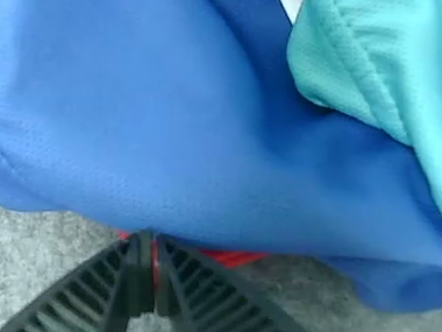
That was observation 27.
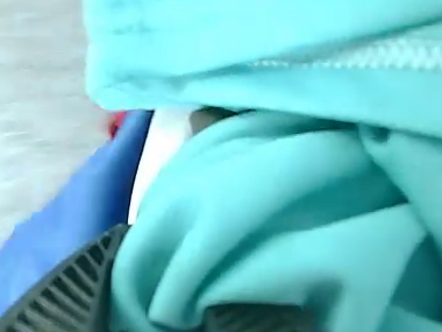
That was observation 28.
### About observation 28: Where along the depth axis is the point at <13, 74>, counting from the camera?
0.298 meters

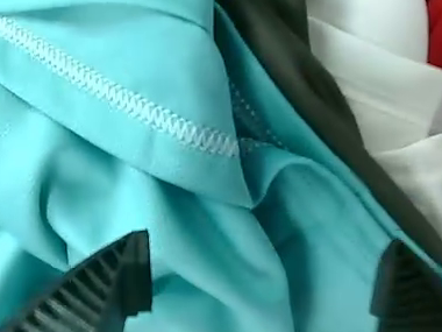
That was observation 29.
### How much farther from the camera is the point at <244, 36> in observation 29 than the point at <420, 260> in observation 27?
0.028 meters

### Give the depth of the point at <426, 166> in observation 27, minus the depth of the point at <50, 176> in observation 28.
-0.164 meters

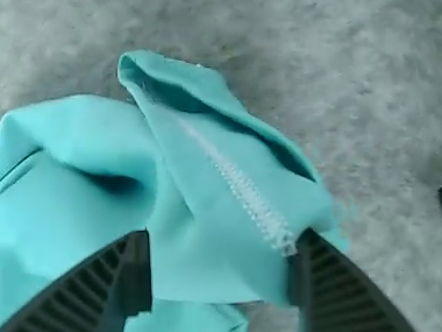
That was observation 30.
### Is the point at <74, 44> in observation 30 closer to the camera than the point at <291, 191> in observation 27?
No

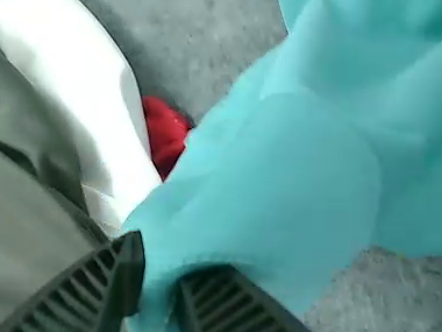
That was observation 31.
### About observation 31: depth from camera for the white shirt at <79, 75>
0.279 meters

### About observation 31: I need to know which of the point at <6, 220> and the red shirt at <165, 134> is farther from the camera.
The red shirt at <165, 134>

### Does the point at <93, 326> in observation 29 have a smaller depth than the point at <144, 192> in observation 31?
Yes

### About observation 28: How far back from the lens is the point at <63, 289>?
0.105 meters

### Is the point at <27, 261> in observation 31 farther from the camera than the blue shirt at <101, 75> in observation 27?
Yes

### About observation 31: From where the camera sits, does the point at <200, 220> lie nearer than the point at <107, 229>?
Yes

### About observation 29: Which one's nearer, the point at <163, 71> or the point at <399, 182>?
The point at <163, 71>

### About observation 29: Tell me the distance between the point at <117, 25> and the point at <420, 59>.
0.097 meters

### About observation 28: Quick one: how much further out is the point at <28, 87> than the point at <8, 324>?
0.204 meters

